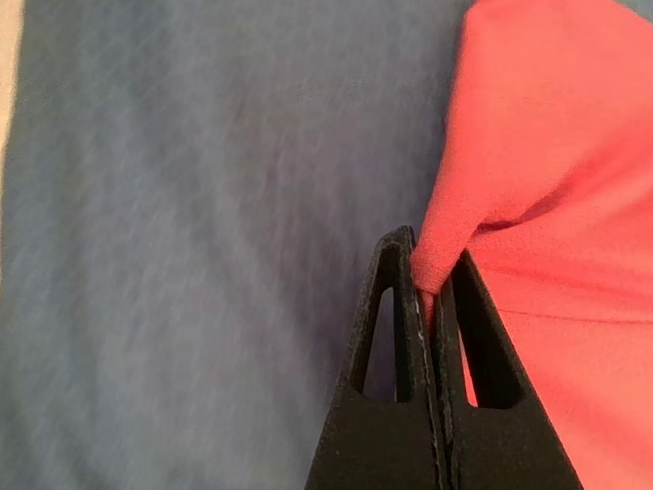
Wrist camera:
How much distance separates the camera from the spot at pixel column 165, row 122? 19.1 centimeters
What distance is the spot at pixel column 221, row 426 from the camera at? 18.3 centimeters
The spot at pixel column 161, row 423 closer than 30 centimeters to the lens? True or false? True
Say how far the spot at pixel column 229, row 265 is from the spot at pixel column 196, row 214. 2.2 centimeters
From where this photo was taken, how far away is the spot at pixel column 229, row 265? 18.9 centimeters
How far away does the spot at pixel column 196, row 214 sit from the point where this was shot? 18.9 centimeters
